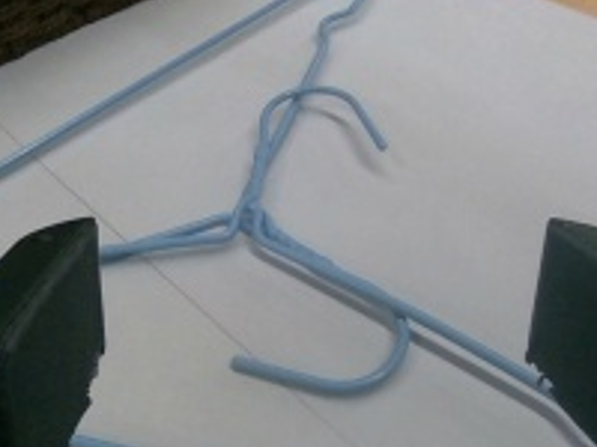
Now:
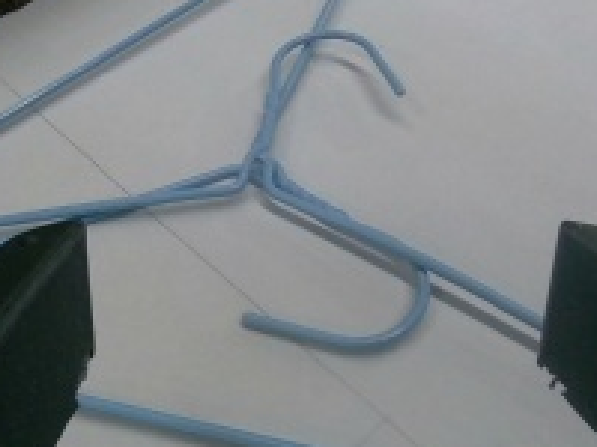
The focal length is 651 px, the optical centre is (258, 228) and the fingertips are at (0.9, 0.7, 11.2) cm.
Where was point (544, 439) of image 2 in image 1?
out of view
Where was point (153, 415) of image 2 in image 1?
out of view
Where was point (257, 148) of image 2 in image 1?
[247, 197]
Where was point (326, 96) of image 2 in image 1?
[313, 149]
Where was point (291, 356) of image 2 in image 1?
[277, 398]
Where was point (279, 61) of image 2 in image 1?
[268, 113]
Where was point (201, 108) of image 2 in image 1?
[194, 158]
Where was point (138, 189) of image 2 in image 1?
[133, 236]
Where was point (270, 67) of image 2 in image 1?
[259, 119]
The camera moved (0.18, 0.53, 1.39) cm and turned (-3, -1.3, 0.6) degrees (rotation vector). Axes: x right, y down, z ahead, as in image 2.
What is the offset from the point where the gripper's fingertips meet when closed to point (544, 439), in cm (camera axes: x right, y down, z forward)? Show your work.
Same point in image 1: out of view, so can't triangulate
Depth ≈ 19.1 cm
Right of the camera ≈ 8.5 cm
Down from the camera ≈ 6.3 cm
Offset = (right, down, depth) - fingertips = (8.5, 6.3, 19.1) - (0.9, 0.7, 11.2) = (7.6, 5.6, 7.9) cm
Would closing now pinch that exact spot? no
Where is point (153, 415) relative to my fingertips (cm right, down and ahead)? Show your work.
Same point in image 1: out of view, so can't triangulate
Depth ≈ 20.0 cm
Right of the camera = (x - centre x) · depth / focal length = (153 - 258) · 20.0 / 651 = -3.2 cm
Down from the camera = (y - centre y) · depth / focal length = (415 - 228) · 20.0 / 651 = 5.7 cm
Offset = (right, down, depth) - fingertips = (-3.2, 5.7, 20.0) - (0.9, 0.7, 11.2) = (-4.1, 5.0, 8.8) cm
Would closing now pinch that exact spot? no
